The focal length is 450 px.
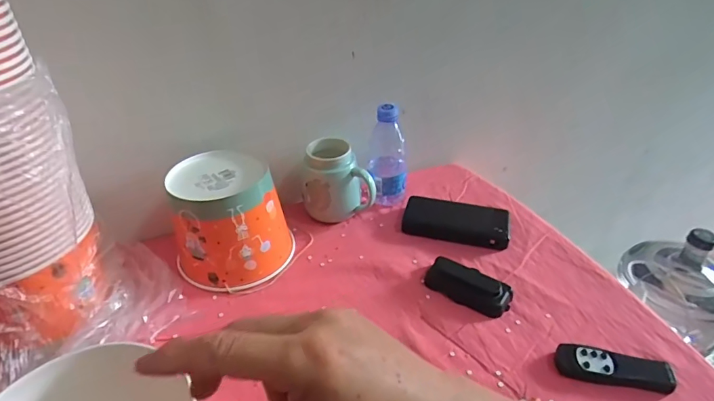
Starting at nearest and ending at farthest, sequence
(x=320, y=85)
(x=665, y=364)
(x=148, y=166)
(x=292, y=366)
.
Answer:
1. (x=292, y=366)
2. (x=665, y=364)
3. (x=148, y=166)
4. (x=320, y=85)

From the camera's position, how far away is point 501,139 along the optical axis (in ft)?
3.52

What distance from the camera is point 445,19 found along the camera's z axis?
29.66 inches

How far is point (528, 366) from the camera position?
49.4 cm

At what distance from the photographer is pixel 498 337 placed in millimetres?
530

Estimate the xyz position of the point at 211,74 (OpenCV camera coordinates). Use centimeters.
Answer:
(-20.2, -17.5, 62.3)

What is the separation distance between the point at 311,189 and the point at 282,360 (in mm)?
474

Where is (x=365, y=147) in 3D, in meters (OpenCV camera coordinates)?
(0.013, -0.084, 0.712)

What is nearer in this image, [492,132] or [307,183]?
[307,183]

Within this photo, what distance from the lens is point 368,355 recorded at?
23.0 centimetres

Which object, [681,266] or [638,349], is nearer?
[638,349]

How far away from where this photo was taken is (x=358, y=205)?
710 millimetres

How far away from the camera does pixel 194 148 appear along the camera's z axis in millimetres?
642

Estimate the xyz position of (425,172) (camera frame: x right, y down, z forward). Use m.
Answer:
(0.123, -0.050, 0.803)

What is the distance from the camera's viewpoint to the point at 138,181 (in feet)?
2.02

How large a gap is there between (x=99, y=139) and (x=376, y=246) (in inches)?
15.61

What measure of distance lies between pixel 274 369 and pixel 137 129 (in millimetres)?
499

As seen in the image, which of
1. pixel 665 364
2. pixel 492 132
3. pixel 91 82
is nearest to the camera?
pixel 665 364

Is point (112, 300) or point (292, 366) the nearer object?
point (292, 366)

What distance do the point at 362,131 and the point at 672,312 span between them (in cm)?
95.8

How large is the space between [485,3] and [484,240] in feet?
1.20

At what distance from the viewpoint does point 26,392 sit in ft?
1.15

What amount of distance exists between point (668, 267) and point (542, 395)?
1.00 meters
